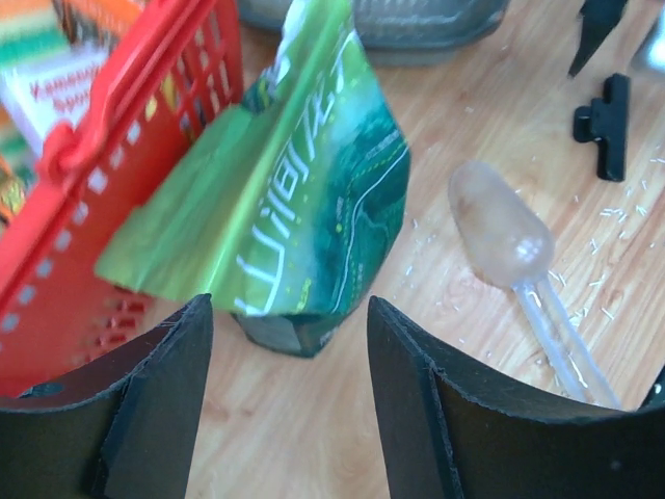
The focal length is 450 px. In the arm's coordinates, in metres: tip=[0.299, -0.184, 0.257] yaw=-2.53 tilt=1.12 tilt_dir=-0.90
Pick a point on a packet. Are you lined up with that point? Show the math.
Packet: pixel (264, 229)
Spot straight below the gripper: (317, 335)
Error right in the image ≈ -0.021 m
Error up in the image ≈ 0.047 m
Image right, in the arm's axes = (cos(yaw), sin(yaw)) = (cos(-2.53), sin(-2.53)) = (-0.819, -0.574)
Image up, in the arm's axes = (-sin(yaw), cos(yaw)) = (0.574, -0.819)
Move = error right · image right + error up · image up = -0.021 · (-0.819, -0.574) + 0.047 · (0.574, -0.819) = (0.044, -0.026) m
Target = tip + move = (0.299, -0.184) + (0.044, -0.026) = (0.343, -0.210) m
Distance to move = √(0.044² + (-0.026)²) = 0.051 m
Lined up (within 0.02 m)? 0.051 ≥ 0.02, so no
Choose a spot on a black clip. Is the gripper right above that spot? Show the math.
Black clip: pixel (601, 119)
Spot straight below the gripper: (317, 335)
Error right in the image ≈ 0.248 m
Error up in the image ≈ 0.190 m
Image right, in the arm's axes = (cos(yaw), sin(yaw)) = (cos(-2.53), sin(-2.53)) = (-0.819, -0.574)
Image up, in the arm's axes = (-sin(yaw), cos(yaw)) = (0.574, -0.819)
Move = error right · image right + error up · image up = 0.248 · (-0.819, -0.574) + 0.190 · (0.574, -0.819) = (-0.094, -0.298) m
Target = tip + move = (0.299, -0.184) + (-0.094, -0.298) = (0.205, -0.482) m
Distance to move = √((-0.094)² + (-0.298)²) = 0.312 m
Lined up (within 0.02 m)? 0.312 ≥ 0.02, so no
